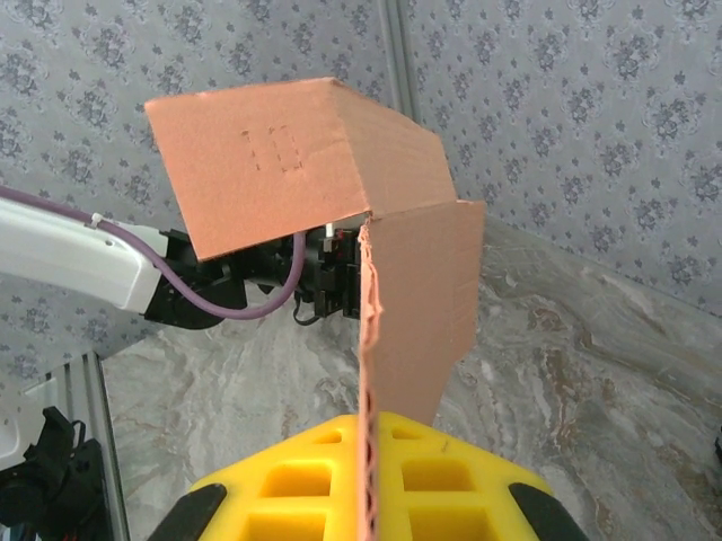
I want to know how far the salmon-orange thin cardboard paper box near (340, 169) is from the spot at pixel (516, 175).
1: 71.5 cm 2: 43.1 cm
1
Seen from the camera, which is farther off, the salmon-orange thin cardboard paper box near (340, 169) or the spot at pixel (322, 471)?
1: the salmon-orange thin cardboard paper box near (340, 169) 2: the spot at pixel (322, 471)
1
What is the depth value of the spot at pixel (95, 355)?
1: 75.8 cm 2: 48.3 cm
1
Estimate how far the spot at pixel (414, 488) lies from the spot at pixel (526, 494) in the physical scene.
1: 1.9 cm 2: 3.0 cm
1
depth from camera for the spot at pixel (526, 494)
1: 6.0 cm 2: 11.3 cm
1
